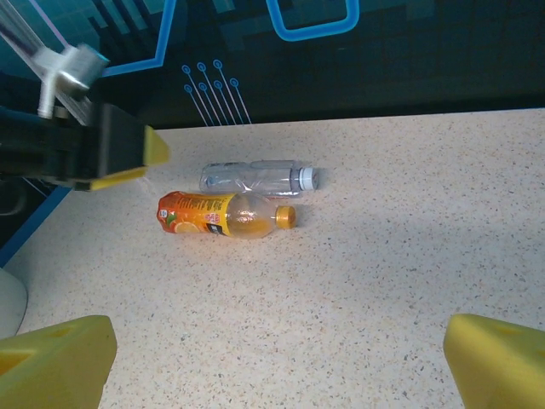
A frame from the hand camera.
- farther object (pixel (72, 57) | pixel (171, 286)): pixel (171, 286)
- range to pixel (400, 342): 0.328 metres
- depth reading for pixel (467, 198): 0.408 metres
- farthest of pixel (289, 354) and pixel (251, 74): pixel (251, 74)
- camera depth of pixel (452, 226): 0.391 metres
